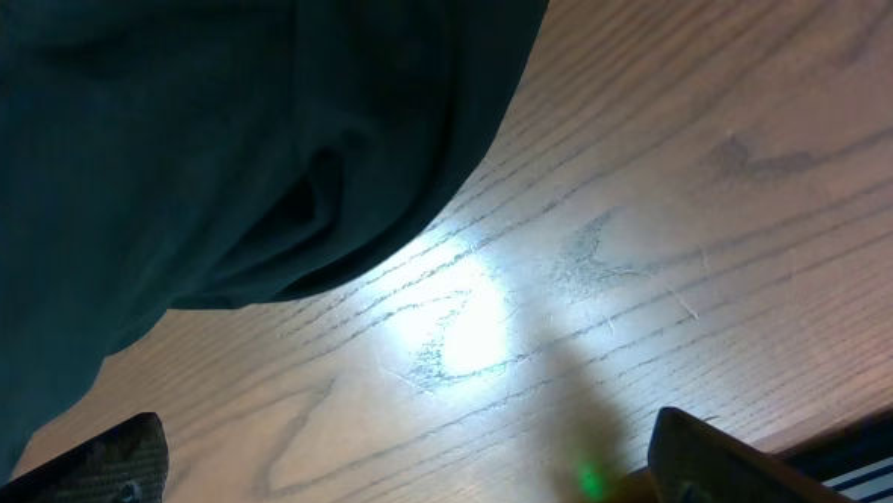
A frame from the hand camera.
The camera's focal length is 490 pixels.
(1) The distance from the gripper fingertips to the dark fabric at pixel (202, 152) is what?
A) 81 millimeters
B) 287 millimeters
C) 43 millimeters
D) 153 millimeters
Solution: D
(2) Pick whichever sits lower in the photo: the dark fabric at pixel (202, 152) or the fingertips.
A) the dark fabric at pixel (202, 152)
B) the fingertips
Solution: B
